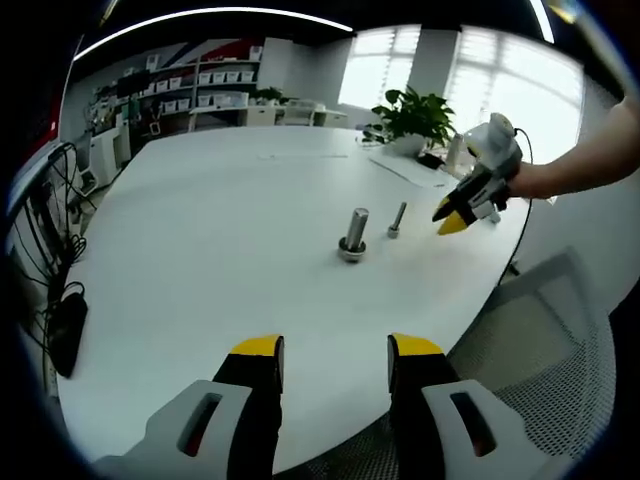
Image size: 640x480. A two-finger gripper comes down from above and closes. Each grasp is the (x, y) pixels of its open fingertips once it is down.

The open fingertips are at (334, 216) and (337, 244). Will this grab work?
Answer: No

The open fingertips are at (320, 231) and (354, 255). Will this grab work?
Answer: No

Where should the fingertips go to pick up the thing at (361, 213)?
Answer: [[335, 228], [374, 237]]

